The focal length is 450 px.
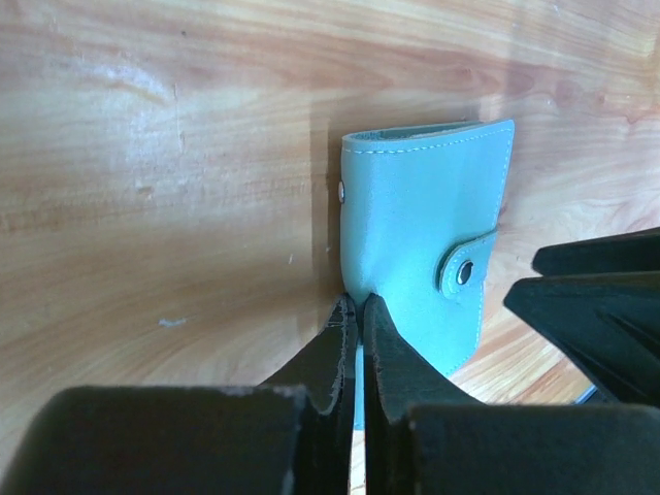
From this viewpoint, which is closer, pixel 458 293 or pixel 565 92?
pixel 458 293

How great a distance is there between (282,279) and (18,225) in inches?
2.63

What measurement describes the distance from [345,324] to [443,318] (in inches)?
2.67

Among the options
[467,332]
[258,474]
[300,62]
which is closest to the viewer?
[258,474]

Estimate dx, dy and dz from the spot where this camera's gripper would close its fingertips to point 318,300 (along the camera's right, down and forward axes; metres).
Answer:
(-0.014, -0.001, 0.000)

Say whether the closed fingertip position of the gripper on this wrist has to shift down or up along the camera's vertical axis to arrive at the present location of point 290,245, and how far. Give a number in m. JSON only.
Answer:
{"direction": "up", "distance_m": 0.019}

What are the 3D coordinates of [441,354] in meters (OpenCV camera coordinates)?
(0.045, 0.043, 0.177)

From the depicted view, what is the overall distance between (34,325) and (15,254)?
1.6 centimetres

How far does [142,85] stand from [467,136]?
3.79 inches

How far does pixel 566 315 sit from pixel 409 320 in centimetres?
5.8

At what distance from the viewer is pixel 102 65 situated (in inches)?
3.66

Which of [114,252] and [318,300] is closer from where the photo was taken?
[114,252]

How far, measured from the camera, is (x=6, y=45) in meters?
0.083

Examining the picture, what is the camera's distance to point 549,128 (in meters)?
0.214

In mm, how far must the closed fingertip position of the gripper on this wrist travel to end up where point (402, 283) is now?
16

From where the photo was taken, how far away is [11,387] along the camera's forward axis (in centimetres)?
10.0

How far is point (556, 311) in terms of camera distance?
15.9 centimetres

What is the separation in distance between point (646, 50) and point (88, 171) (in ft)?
1.046

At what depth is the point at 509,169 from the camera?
0.202 m

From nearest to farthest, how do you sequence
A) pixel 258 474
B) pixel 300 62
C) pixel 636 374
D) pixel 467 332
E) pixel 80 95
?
pixel 258 474
pixel 80 95
pixel 300 62
pixel 636 374
pixel 467 332

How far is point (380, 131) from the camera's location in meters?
0.139

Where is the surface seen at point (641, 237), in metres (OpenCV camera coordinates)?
(0.120, -0.004, 0.162)

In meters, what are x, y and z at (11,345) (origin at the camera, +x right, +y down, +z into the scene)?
(-0.066, 0.021, 0.097)

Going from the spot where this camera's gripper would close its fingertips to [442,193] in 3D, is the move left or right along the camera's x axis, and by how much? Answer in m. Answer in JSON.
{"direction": "right", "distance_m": 0.027}

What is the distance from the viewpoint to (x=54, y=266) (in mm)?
98

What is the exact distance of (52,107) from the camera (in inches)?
3.54
